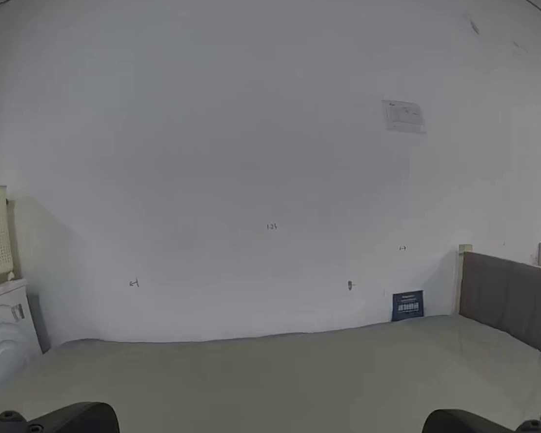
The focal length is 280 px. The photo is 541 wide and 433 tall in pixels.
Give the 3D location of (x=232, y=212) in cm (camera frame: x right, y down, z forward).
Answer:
(-15.8, -1.9, 115.6)

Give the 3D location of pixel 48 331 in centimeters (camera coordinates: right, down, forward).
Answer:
(-121.5, 53.9, 109.0)

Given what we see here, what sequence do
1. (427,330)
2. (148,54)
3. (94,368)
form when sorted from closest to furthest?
(94,368) → (427,330) → (148,54)

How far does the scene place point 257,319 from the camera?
1.14 m

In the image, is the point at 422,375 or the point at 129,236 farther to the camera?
the point at 129,236

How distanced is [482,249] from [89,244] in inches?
78.04

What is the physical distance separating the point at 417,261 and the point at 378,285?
0.23 meters

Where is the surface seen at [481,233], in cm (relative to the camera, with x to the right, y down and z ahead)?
(111.3, 2.8, 120.2)

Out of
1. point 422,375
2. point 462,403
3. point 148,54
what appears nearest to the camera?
point 462,403

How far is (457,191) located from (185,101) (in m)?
1.35

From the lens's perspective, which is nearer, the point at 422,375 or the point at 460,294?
the point at 422,375

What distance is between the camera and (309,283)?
115.8 centimetres

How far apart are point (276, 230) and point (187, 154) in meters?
0.51

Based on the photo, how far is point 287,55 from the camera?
1.19 metres

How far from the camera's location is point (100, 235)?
1.13m

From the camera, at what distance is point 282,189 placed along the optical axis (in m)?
1.17

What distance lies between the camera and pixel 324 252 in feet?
3.83

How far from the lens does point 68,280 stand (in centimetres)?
111.1

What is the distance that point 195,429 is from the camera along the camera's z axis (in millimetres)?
494

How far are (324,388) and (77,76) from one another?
1.79m

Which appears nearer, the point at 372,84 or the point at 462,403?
the point at 462,403

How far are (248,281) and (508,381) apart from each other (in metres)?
1.03

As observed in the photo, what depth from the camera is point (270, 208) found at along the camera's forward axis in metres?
1.16
